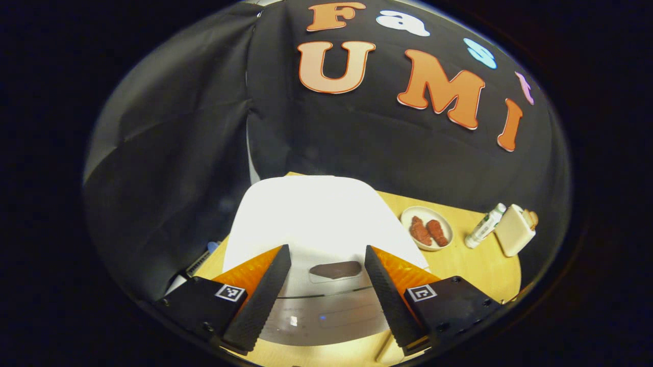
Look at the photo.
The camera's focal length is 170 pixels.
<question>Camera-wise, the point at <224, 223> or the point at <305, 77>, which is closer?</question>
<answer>The point at <305, 77>.</answer>
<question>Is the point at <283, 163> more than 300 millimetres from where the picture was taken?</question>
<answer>Yes.</answer>
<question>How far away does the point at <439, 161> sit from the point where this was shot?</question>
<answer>525 millimetres.</answer>
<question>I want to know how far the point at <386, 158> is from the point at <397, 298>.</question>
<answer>602 millimetres.</answer>
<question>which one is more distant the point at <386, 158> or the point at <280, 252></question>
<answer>The point at <386, 158>.</answer>
